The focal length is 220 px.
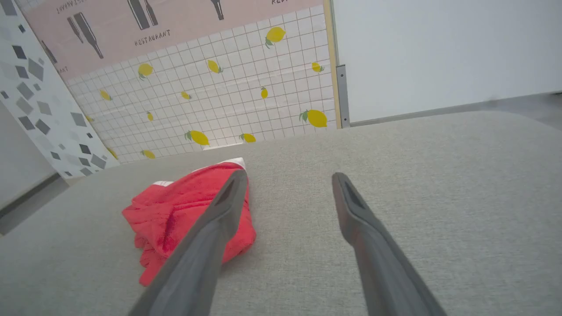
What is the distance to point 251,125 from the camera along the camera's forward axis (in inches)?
39.33

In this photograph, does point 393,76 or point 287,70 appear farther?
point 393,76

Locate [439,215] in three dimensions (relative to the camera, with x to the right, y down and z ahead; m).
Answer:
(0.161, 0.060, 0.216)

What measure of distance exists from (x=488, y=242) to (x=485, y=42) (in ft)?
3.50

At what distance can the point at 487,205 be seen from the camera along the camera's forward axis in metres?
0.21

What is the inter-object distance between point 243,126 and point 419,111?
32.72 inches

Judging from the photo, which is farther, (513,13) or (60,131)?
(60,131)

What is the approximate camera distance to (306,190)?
292 mm

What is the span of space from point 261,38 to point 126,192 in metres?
0.69

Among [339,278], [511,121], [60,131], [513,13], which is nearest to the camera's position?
[339,278]

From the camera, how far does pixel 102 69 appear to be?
0.94 meters

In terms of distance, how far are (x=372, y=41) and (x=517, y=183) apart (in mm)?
846

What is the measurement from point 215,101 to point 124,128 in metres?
0.54

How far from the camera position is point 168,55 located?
87.7cm

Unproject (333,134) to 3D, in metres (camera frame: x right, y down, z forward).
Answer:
(0.107, -0.045, 0.433)

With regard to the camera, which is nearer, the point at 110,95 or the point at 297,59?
the point at 297,59

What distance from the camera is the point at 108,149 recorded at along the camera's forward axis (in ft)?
3.90

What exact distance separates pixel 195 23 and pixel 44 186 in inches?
72.78

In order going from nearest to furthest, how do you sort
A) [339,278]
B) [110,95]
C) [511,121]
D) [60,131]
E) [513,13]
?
1. [339,278]
2. [511,121]
3. [513,13]
4. [110,95]
5. [60,131]

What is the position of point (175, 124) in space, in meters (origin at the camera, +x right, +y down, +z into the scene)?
(-0.512, -0.154, 1.050)

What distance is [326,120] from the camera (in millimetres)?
934

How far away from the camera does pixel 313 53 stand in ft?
2.65

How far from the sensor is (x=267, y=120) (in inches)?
38.41
